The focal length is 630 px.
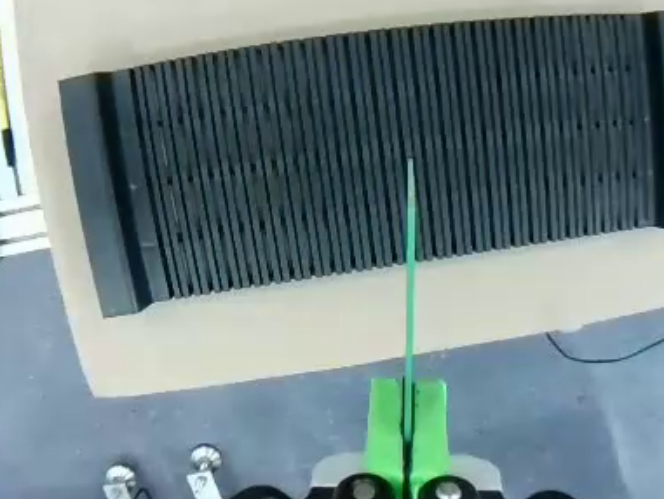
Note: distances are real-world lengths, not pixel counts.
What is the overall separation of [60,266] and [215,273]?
13.8 centimetres

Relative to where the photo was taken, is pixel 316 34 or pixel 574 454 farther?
pixel 574 454

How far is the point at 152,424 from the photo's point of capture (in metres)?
1.532

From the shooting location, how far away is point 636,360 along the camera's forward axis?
5.063 ft

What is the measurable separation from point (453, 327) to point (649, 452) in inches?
58.78

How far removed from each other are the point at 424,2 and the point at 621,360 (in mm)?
1390

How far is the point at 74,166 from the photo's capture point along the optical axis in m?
0.427

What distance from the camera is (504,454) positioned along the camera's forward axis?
1594 millimetres

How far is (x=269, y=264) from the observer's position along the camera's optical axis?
0.478m

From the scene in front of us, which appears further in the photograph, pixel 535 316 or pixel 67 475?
pixel 67 475

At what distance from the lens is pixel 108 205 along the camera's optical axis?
434 millimetres

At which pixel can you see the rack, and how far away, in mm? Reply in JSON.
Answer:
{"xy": [276, 187], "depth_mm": 459}

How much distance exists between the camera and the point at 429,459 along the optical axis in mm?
119

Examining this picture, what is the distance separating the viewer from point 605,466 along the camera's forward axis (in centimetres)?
162.6

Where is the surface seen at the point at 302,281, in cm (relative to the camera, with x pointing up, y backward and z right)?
(-2.6, -49.5, -2.4)

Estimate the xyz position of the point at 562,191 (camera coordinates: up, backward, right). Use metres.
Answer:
(0.046, -0.466, 0.180)

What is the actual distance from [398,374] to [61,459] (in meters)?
0.953

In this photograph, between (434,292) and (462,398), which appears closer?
(434,292)
